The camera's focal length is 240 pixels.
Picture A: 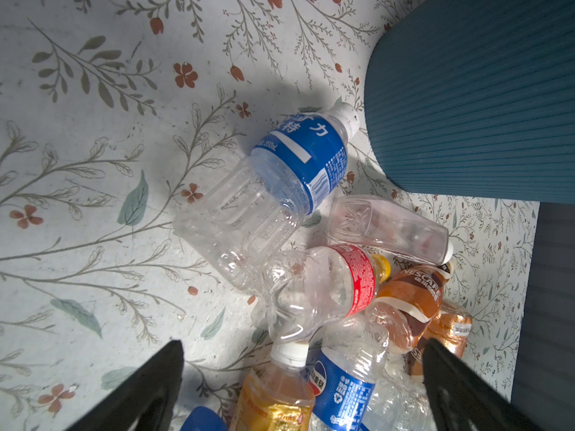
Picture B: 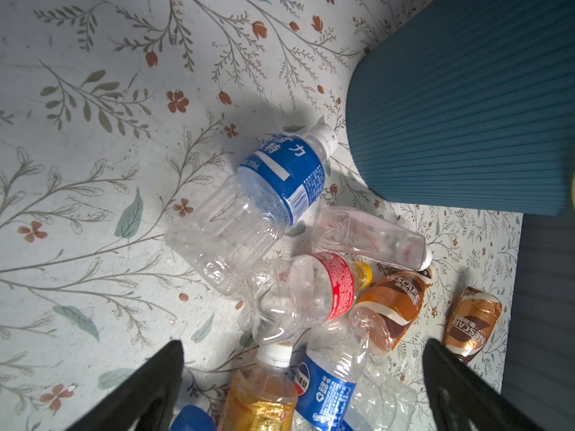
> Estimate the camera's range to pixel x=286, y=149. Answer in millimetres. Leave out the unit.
187
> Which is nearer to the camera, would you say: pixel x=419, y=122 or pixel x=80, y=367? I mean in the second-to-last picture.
pixel x=80, y=367
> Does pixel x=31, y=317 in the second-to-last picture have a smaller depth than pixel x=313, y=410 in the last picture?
yes
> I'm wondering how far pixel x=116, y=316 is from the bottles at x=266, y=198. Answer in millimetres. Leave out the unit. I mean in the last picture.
138
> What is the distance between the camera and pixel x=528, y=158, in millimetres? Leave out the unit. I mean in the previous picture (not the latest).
164
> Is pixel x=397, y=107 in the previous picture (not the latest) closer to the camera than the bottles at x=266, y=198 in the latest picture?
no
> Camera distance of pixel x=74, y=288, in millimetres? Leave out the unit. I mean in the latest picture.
174
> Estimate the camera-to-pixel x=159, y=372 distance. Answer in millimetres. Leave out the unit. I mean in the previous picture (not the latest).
82
